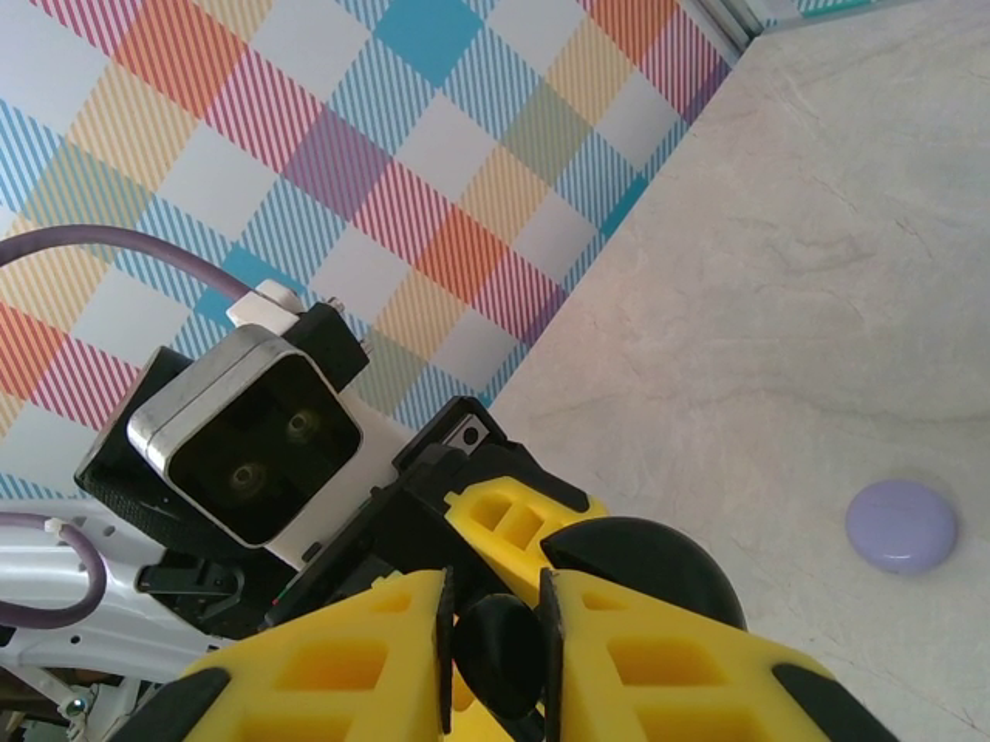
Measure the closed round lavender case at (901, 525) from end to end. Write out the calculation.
Real size ≈ 4.7 cm
Endpoints: (901, 481), (901, 572)
Size in pixels = 572 - 481 = 91 px
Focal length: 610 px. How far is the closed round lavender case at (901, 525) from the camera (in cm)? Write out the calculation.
Distance = focal length × real size / size in pixels = 610 × 4.7 / 91 = 31.5 cm
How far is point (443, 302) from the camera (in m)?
0.75
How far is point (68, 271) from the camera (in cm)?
60.8
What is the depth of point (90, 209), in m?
0.60
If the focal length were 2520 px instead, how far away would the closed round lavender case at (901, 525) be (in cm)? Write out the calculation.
Distance = focal length × real size / size in pixels = 2520 × 4.7 / 91 = 130.2 cm
